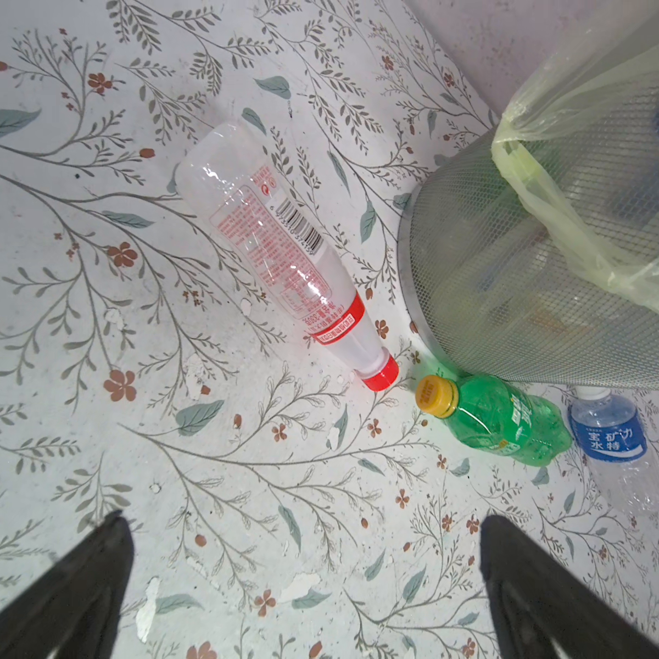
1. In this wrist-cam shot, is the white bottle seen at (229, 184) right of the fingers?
nope
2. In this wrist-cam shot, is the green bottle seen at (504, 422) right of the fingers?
yep
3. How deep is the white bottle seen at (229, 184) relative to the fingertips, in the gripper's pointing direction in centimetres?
about 15.2cm
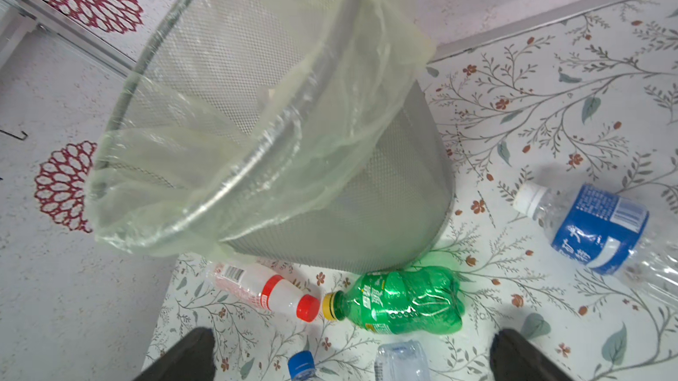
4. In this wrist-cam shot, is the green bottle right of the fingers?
yep
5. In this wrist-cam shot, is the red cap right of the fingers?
nope
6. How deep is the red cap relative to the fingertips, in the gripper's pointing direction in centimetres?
about 22.2cm
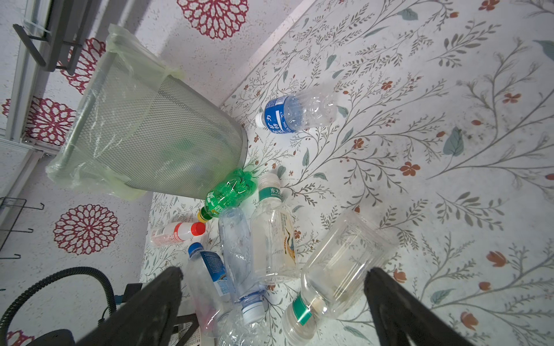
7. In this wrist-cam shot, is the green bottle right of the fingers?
nope
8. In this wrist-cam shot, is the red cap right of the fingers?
nope
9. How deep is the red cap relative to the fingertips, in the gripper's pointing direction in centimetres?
about 31.0cm
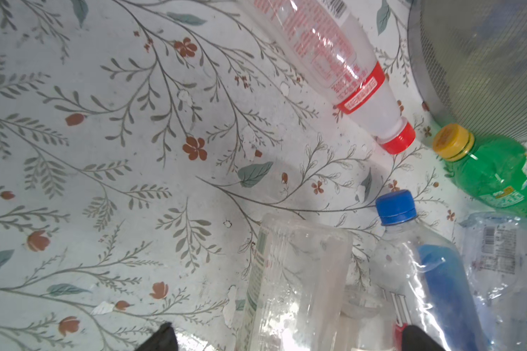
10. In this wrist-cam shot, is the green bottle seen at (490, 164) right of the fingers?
yep
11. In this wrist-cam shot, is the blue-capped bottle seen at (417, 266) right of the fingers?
yep
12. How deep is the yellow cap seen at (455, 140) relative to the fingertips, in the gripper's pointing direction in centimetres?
about 15.8cm
